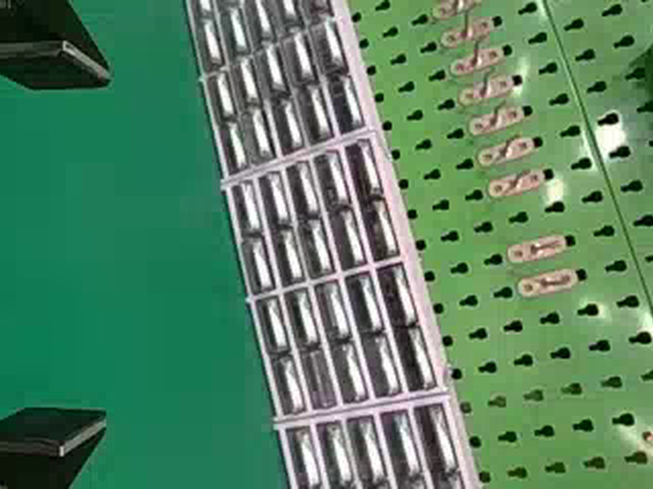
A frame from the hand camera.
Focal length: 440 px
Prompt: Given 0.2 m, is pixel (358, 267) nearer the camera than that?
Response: no

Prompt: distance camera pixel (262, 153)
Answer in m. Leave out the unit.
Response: 0.590

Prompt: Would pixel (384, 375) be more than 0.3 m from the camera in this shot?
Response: yes

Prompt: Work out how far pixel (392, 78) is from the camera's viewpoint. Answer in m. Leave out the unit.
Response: 0.712

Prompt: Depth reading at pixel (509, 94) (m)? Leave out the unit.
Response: 0.658

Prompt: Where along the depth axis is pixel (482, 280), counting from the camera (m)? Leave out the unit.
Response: 0.650

